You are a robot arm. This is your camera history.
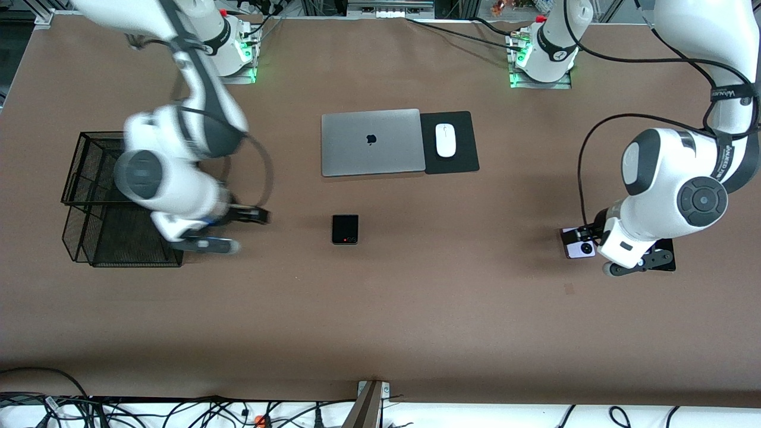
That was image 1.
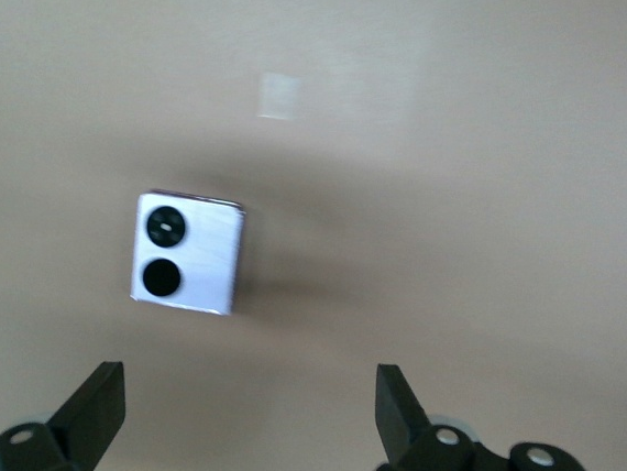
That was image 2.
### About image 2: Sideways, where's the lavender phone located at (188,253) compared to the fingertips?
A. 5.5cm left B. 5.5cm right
A

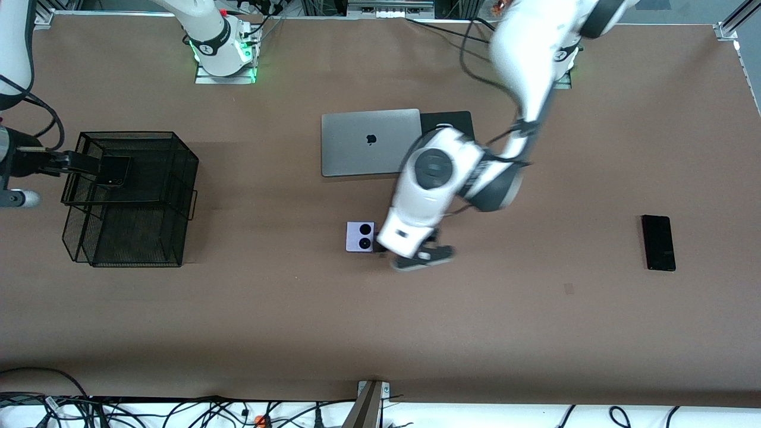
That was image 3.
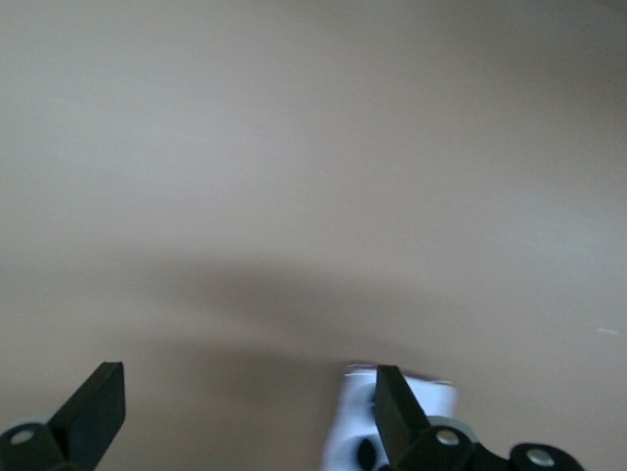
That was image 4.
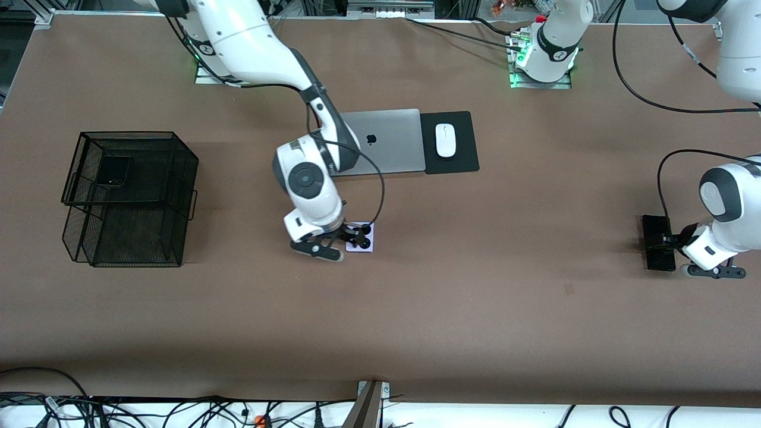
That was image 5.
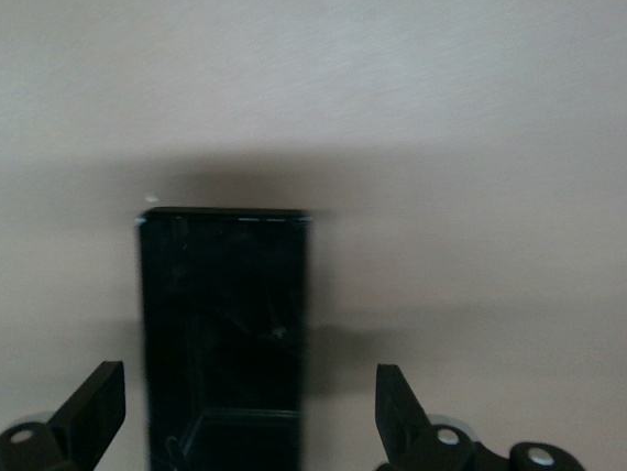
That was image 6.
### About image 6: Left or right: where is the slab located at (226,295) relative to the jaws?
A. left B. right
A

